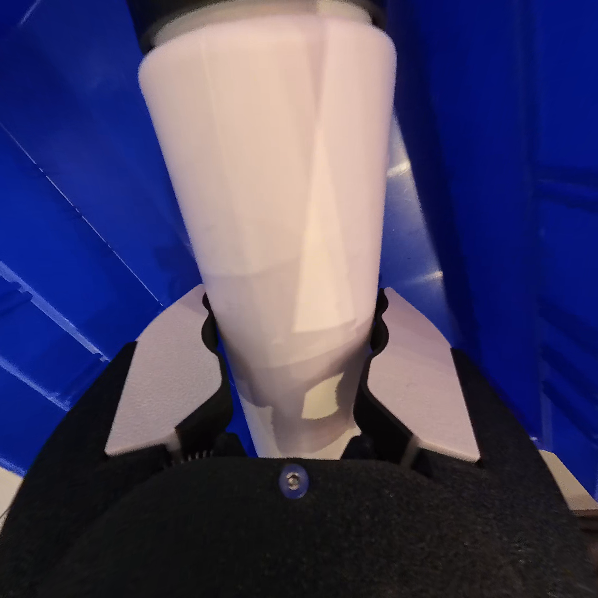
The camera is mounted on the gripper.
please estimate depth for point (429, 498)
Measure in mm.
48 mm
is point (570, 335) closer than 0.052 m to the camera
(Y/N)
N
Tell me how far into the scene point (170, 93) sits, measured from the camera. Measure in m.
0.060 m
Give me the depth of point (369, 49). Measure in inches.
2.3 in
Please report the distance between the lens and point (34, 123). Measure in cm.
12.5 cm
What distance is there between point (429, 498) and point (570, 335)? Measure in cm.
8.0 cm
